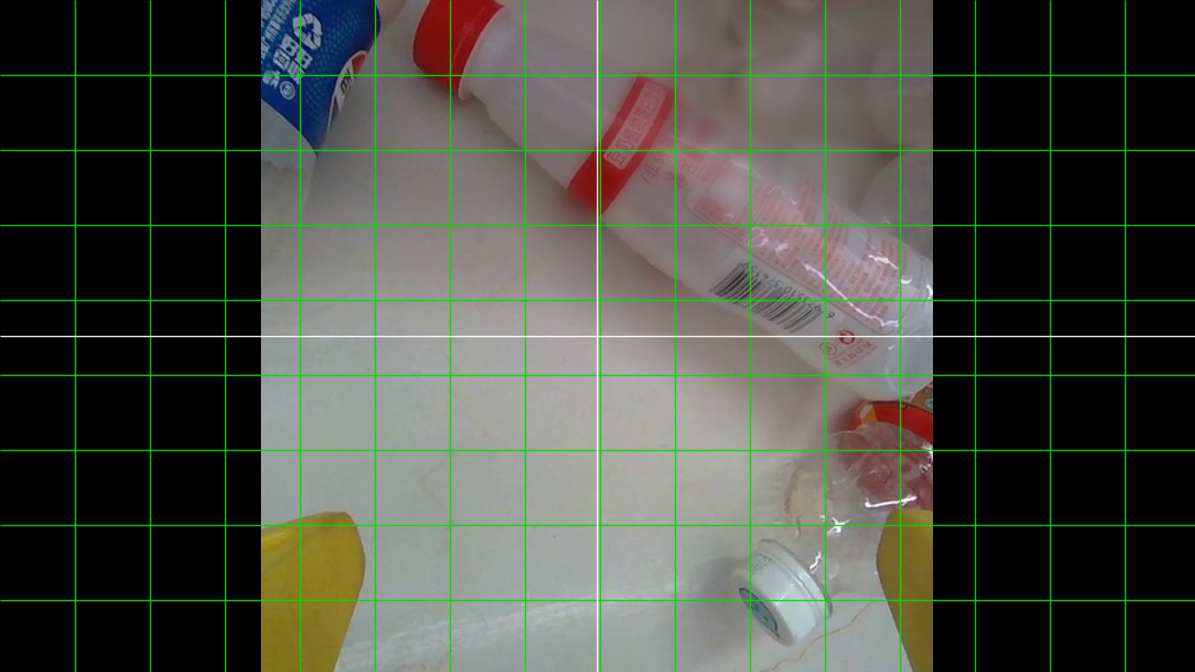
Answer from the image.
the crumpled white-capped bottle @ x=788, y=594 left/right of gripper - Right.
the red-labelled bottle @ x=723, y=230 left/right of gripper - Right.
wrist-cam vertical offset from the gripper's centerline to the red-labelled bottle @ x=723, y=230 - Up 0.03 meters.
